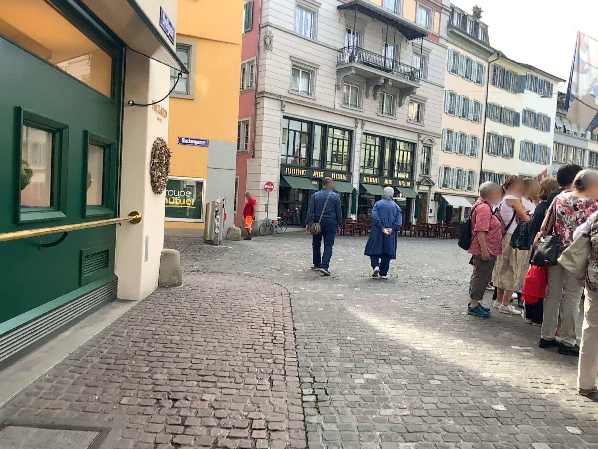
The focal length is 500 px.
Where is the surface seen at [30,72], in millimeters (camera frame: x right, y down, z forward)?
(-1897, -1093, 3580)

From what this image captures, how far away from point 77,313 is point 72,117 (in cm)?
173

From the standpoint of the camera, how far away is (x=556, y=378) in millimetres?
3756

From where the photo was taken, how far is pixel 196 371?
371 centimetres

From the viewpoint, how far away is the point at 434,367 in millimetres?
3973

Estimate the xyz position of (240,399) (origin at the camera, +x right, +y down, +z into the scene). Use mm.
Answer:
(-351, 1146, 3260)

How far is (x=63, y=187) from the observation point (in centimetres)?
420

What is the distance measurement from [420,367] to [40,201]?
340cm

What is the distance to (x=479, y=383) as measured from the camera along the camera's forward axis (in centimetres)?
362

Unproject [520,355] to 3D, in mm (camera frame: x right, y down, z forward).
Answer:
(1954, 1125, 4289)

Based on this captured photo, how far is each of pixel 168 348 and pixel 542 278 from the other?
3382mm

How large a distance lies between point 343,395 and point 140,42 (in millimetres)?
3417

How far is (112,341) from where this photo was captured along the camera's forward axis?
4.22 metres

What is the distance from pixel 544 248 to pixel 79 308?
424cm

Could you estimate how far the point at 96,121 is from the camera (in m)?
4.83

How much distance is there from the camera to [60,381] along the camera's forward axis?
3320mm

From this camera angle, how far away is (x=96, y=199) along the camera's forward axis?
489 cm

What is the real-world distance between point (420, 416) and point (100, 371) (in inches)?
87.2
